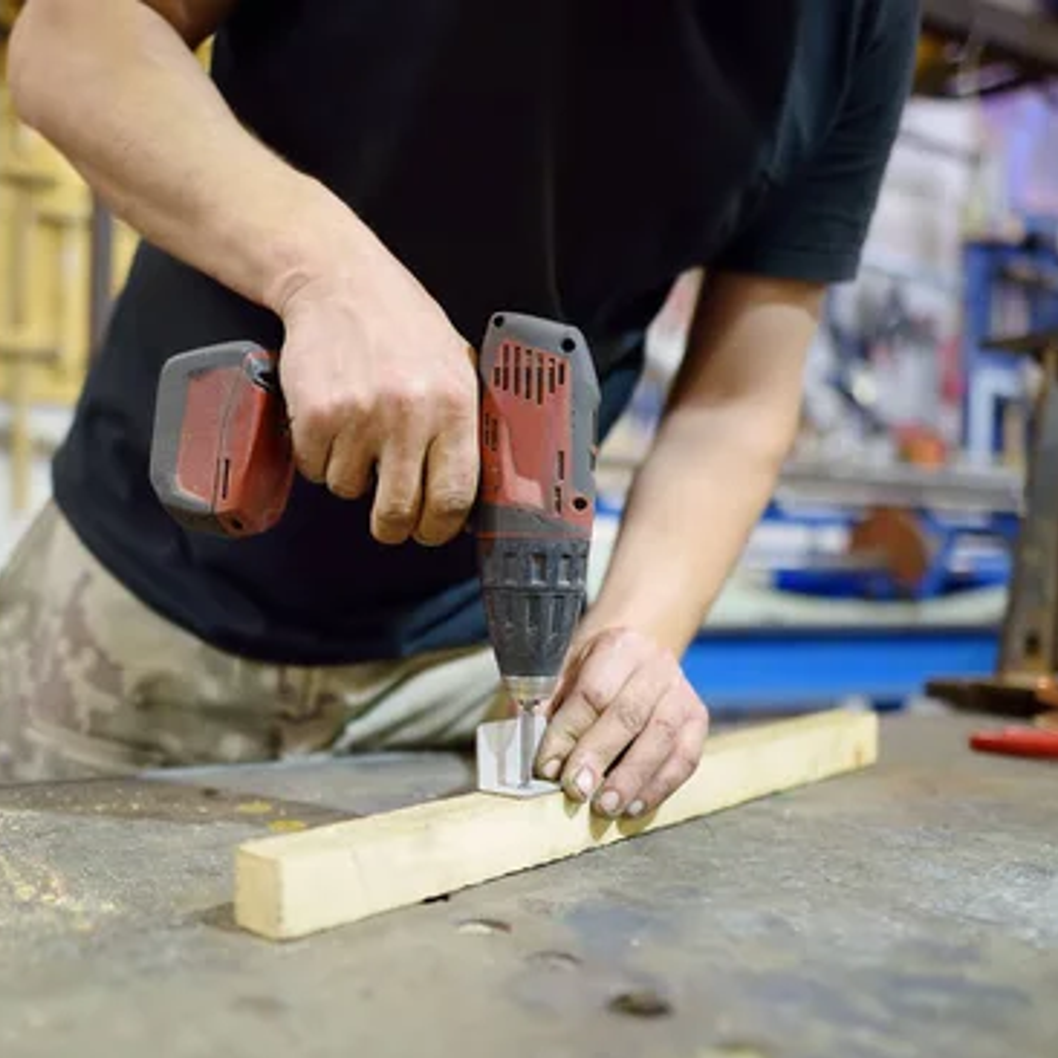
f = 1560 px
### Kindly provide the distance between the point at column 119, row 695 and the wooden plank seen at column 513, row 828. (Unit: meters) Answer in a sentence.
The segment joining the point at column 119, row 695 and the wooden plank seen at column 513, row 828 has a length of 0.40 meters.

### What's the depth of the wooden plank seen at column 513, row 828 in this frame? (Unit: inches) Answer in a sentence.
Looking through the camera, the wooden plank seen at column 513, row 828 is about 33 inches away.

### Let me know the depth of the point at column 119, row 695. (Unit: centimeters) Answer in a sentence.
In camera coordinates, the point at column 119, row 695 has a depth of 113 centimeters.

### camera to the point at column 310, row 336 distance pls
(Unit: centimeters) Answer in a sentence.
The range from the camera to the point at column 310, row 336 is 83 centimeters.

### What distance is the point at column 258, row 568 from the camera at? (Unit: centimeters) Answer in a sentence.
The distance between the lens and the point at column 258, row 568 is 109 centimeters.

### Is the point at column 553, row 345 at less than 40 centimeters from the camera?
No

